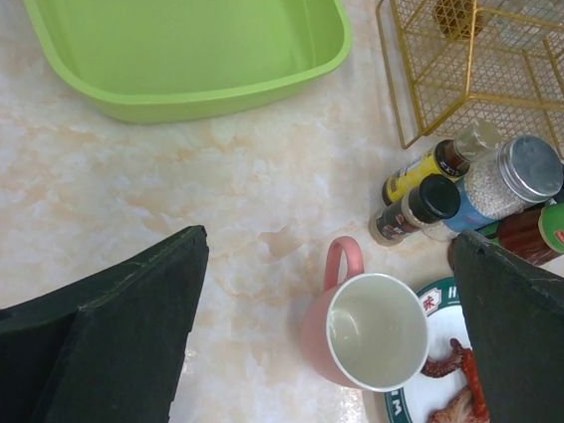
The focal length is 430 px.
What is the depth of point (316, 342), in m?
0.32
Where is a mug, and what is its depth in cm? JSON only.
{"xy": [364, 330], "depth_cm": 38.0}
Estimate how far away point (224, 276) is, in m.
0.38
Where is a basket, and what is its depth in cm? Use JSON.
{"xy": [499, 62], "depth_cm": 62.2}
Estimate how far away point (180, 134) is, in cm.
41.7
